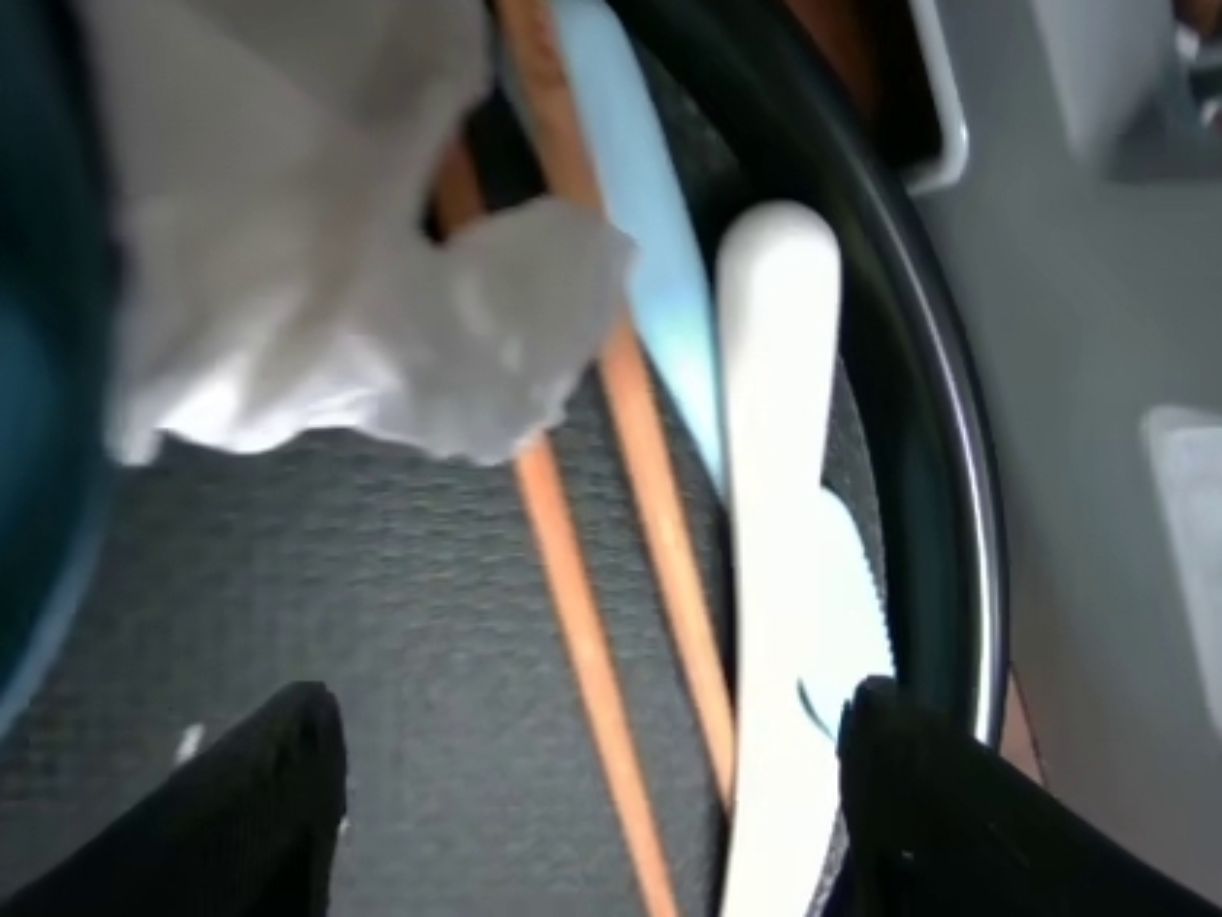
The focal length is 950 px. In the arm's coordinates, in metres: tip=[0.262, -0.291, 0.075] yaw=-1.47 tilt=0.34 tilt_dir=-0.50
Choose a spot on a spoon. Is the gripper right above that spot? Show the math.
Spoon: at (778, 452)
Going straight down, the gripper lands at: (504, 505)
Gap right in the picture: about 0.046 m
Gap up in the picture: about 0.011 m
Picture right, in the arm's axes = (cos(yaw), sin(yaw)) = (cos(-1.47), sin(-1.47)) = (0.101, -0.995)
Picture up, in the arm's axes = (-sin(yaw), cos(yaw)) = (0.995, 0.101)
Move = gap right * picture right + gap up * picture up = 0.046 * (0.101, -0.995) + 0.011 * (0.995, 0.101) = (0.016, -0.045) m
Target = tip + move = (0.262, -0.291) + (0.016, -0.045) = (0.278, -0.336) m
Length of the move = sqrt(0.016^2 + (-0.045)^2) = 0.048 m
Lined up (within 0.02 m)? 0.048 >= 0.02, so no
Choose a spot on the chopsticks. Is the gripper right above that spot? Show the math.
Chopsticks: at (562, 560)
Going straight down, the gripper lands at: (504, 505)
Gap right in the picture: about 0.010 m
Gap up in the picture: about -0.010 m
Picture right, in the arm's axes = (cos(yaw), sin(yaw)) = (cos(-1.47), sin(-1.47)) = (0.101, -0.995)
Picture up, in the arm's axes = (-sin(yaw), cos(yaw)) = (0.995, 0.101)
Move = gap right * picture right + gap up * picture up = 0.010 * (0.101, -0.995) + (-0.010) * (0.995, 0.101) = (-0.009, -0.011) m
Target = tip + move = (0.262, -0.291) + (-0.009, -0.011) = (0.253, -0.302) m
Length of the move = sqrt((-0.009)^2 + (-0.011)^2) = 0.014 m
Lined up (within 0.02 m)? 0.014 < 0.02, so yes
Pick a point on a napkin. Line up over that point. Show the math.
Napkin: at (312, 190)
Going straight down, the gripper lands at: (504, 505)
Gap right in the picture: about -0.029 m
Gap up in the picture: about 0.054 m
Picture right, in the arm's axes = (cos(yaw), sin(yaw)) = (cos(-1.47), sin(-1.47)) = (0.101, -0.995)
Picture up, in the arm's axes = (-sin(yaw), cos(yaw)) = (0.995, 0.101)
Move = gap right * picture right + gap up * picture up = -0.029 * (0.101, -0.995) + 0.054 * (0.995, 0.101) = (0.051, 0.034) m
Target = tip + move = (0.262, -0.291) + (0.051, 0.034) = (0.313, -0.257) m
Length of the move = sqrt(0.051^2 + 0.034^2) = 0.061 m
Lined up before moving (within 0.02 m)? 0.061 >= 0.02, so no
